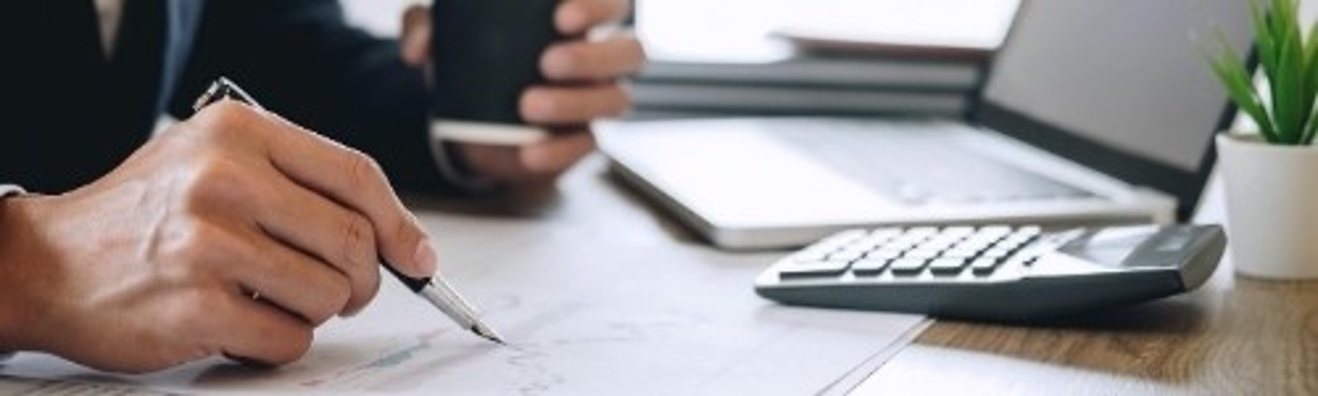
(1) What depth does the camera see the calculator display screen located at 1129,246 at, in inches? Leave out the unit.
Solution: 43.5
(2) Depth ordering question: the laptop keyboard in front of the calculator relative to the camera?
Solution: no
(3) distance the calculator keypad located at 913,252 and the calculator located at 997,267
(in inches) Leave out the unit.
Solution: 1.8
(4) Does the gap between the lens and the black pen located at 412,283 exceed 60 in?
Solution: no
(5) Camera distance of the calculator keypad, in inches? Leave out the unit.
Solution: 44.4
